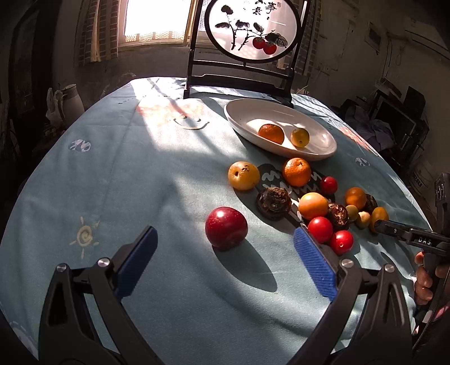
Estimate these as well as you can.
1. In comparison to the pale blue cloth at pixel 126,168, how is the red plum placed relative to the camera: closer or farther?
closer
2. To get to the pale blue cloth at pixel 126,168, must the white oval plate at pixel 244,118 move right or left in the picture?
left
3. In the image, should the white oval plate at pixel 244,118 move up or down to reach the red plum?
down
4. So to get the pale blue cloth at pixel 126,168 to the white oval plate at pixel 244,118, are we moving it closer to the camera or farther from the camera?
farther
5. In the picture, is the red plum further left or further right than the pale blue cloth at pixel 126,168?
right
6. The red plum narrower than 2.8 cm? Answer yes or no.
no
